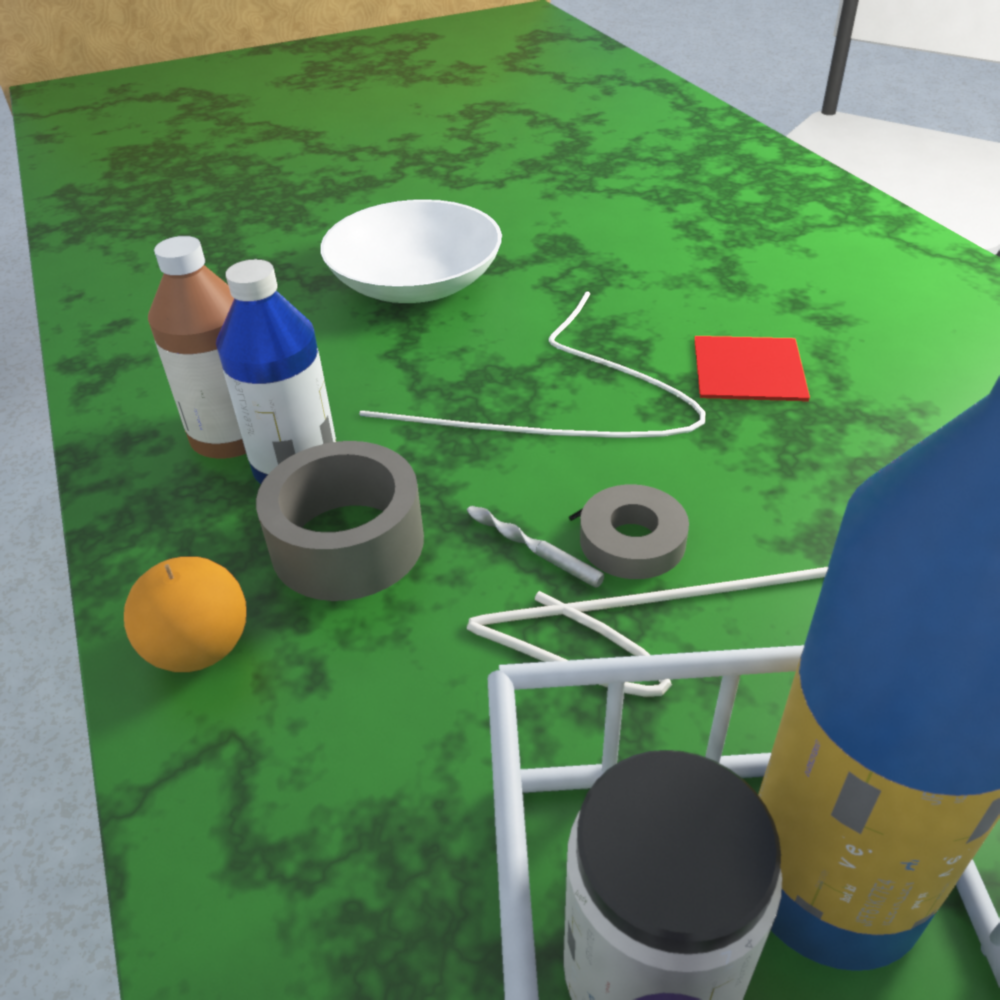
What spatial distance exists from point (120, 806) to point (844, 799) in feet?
1.210

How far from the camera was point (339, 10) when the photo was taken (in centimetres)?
146.8

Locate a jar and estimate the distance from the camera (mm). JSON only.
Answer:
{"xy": [669, 881], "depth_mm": 329}

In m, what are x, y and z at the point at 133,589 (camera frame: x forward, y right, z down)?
(0.537, -0.213, 0.052)

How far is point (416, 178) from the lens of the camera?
3.511ft

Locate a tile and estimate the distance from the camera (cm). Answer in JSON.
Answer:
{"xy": [750, 368], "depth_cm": 76.5}

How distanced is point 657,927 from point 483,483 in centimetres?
39.9

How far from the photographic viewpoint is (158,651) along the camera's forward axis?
0.524 meters

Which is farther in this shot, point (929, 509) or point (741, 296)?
point (741, 296)

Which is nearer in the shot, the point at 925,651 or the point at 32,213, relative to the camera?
the point at 925,651

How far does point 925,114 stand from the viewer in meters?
2.964

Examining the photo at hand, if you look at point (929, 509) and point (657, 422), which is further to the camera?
point (657, 422)

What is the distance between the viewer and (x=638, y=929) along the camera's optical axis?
32.0 centimetres

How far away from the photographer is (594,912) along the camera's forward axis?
339mm

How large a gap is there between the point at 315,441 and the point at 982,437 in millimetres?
481

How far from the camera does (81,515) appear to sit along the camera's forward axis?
667 mm

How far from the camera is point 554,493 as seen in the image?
0.667m

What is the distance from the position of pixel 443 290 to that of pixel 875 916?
0.605 meters

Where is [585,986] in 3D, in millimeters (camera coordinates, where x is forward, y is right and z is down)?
(381, 35, 200)
